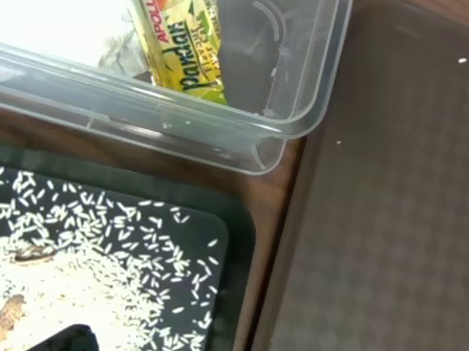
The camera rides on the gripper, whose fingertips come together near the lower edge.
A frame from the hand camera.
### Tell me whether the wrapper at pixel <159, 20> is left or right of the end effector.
Left

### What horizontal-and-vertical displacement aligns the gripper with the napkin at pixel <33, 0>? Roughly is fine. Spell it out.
Left: one hundred fifty-eight millimetres, then up: fifty millimetres

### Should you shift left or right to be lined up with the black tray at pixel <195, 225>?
Left

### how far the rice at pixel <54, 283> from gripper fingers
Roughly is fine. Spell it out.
Two hundred twenty-two millimetres

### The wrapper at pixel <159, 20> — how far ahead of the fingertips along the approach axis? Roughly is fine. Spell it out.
Two hundred fifteen millimetres

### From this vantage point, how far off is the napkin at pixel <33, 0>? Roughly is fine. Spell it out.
Two hundred seventy-one millimetres

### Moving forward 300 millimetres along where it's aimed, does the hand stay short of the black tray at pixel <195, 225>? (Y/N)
N

